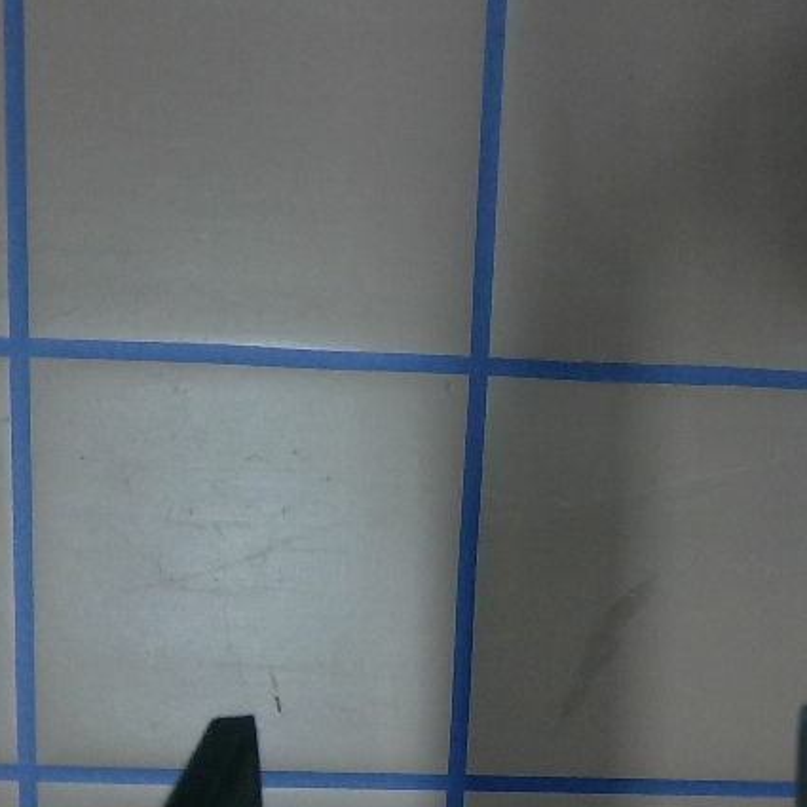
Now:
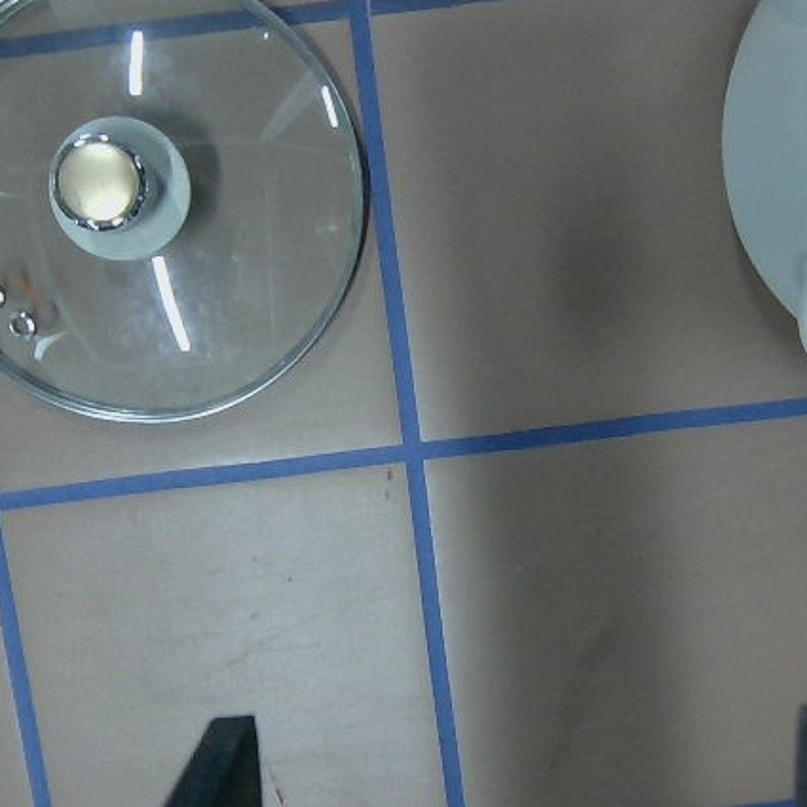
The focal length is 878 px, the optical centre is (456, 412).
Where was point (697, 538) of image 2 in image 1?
[751, 501]
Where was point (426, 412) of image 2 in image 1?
[499, 326]
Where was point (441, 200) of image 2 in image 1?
[553, 107]
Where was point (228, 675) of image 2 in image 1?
[246, 569]
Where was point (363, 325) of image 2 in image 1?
[450, 224]
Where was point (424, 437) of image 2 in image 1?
[493, 352]
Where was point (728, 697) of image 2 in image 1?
[752, 669]
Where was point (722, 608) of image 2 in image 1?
[762, 577]
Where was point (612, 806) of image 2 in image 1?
[616, 762]
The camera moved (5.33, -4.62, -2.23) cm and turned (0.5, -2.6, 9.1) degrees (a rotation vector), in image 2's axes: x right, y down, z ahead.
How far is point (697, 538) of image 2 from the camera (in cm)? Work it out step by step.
Match in image 1: (751, 501)
Lens distortion: small
Without the rotation = (751, 501) rotated by (-0.5, 2.6, -9.1) degrees = (807, 458)
Parallax in x = 807 − 697 = 110 px
Pixels from centre = 807 − 456 = 351 px
Depth = (focal length × move right − pixels from centre × move ahead) ÷ parallax = (878 × 5.33 − 351 × (-2.23)) ÷ 110 = (4679.74 − (-782.73)) ÷ 110 = 5462.47 ÷ 110 = 49.7 cm
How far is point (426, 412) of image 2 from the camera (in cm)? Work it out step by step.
Match in image 1: (499, 326)
Lens distortion: small
Without the rotation = (499, 326) rotated by (-0.5, 2.6, -9.1) degrees = (525, 325)
Parallax in x = 525 − 426 = 99 px
Pixels from centre = 525 − 456 = 69 px
Depth = (focal length × move right − pixels from centre × move ahead) ÷ parallax = (878 × 5.33 − 69 × (-2.23)) ÷ 99 = (4679.74 − (-153.87)) ÷ 99 = 4833.61 ÷ 99 = 48.8 cm
